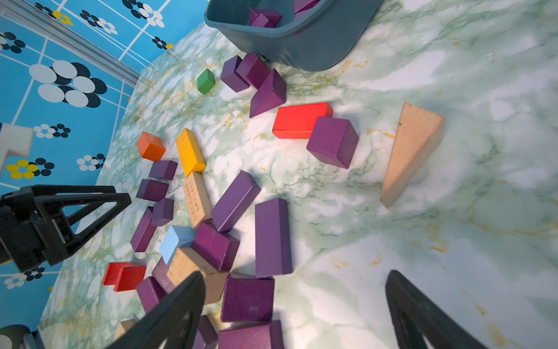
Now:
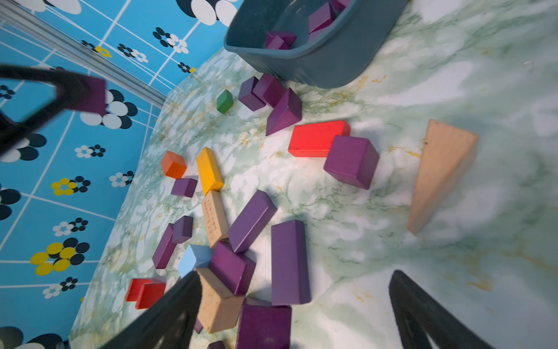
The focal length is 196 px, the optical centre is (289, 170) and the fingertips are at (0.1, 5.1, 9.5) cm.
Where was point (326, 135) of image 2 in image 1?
[309, 116]
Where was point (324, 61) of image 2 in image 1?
[309, 42]
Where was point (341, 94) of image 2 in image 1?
[325, 78]
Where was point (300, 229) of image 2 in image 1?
[283, 208]
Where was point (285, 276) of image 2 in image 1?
[269, 252]
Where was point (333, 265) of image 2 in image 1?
[314, 238]
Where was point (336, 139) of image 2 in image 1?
[319, 120]
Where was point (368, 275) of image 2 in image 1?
[345, 246]
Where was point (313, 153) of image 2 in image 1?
[297, 135]
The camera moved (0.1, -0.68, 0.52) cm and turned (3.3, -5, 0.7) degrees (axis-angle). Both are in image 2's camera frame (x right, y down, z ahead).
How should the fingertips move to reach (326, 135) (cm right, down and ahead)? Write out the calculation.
In image 1: (309, 116)
Lens distortion: small
With the camera's turn undone = (309, 116) rotated by (-3.3, 5, -0.7) degrees = (325, 127)
Parallax in y = 127 - 135 = -8 px, too small to triangulate
Depth by eye ~ 18.2 cm
Right of the camera ~ 3.4 cm
Down from the camera ~ -3.1 cm
Offset = (right, down, depth) - fingertips = (3.4, -3.1, 18.2) - (0.1, 5.1, 9.5) = (3.3, -8.2, 8.7) cm
Between the fingers? no
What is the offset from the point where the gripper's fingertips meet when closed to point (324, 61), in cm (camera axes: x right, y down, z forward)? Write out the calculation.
In image 1: (309, 42)
Lens distortion: small
With the camera's turn undone = (309, 42) rotated by (-3.3, 5, -0.7) degrees = (324, 56)
Parallax in y = 56 - 61 = -5 px, too small to triangulate
Depth by eye ~ 17.3 cm
Right of the camera ~ 3.1 cm
Down from the camera ~ -9.1 cm
Offset = (right, down, depth) - fingertips = (3.1, -9.1, 17.3) - (0.1, 5.1, 9.5) = (3.0, -14.2, 7.8) cm
Between the fingers? no
